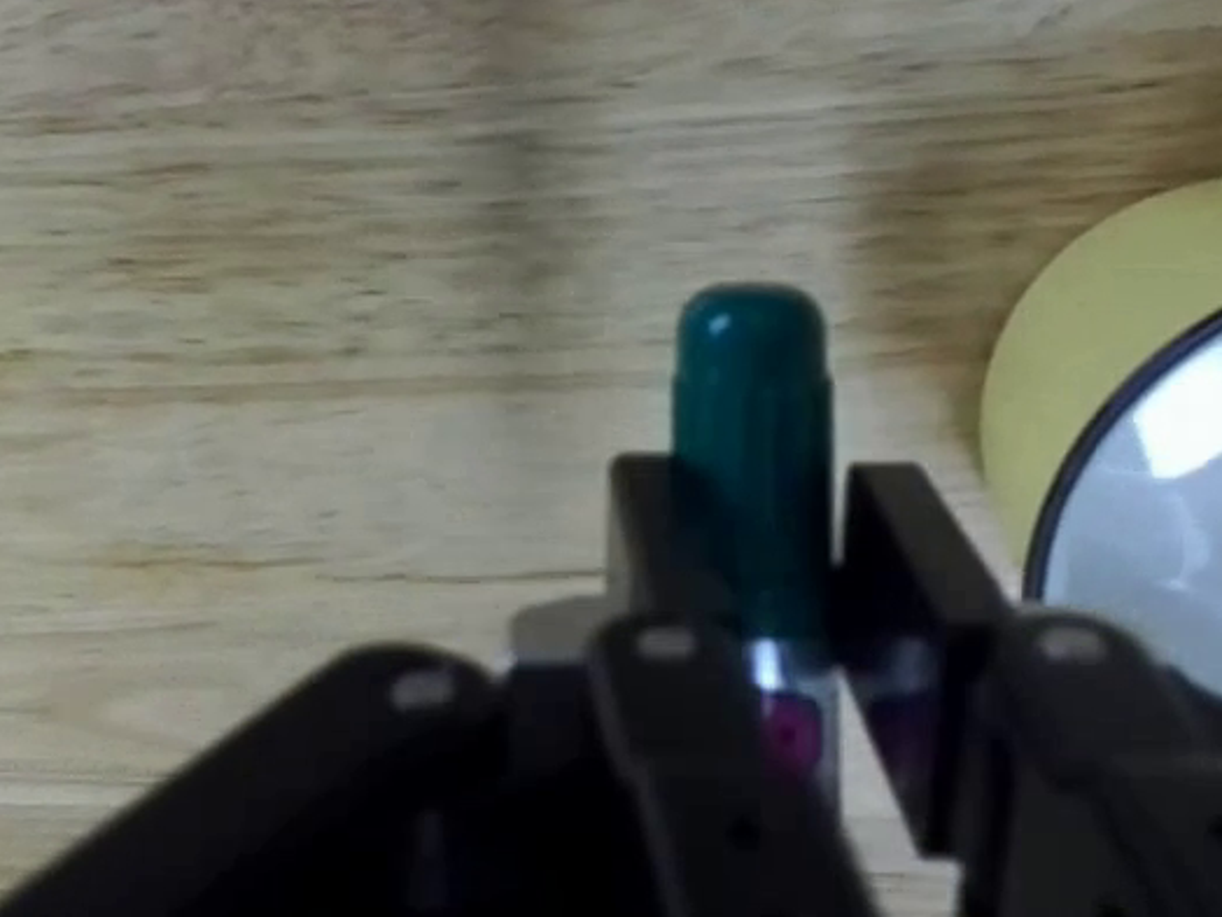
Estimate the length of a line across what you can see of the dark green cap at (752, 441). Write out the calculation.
Real size: about 3.6 cm
Endpoints: (752, 283), (752, 638)
Size in pixels = 638 - 283 = 355 px
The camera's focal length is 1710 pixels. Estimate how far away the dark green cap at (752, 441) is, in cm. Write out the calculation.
Depth = focal length * real size / size in pixels = 1710 * 3.6 / 355 = 17.3 cm
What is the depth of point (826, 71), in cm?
30.2
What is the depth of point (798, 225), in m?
0.311
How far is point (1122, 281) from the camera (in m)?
0.263
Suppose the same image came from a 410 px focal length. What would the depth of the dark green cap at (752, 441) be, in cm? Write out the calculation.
Depth = focal length * real size / size in pixels = 410 * 3.6 / 355 = 4.2 cm
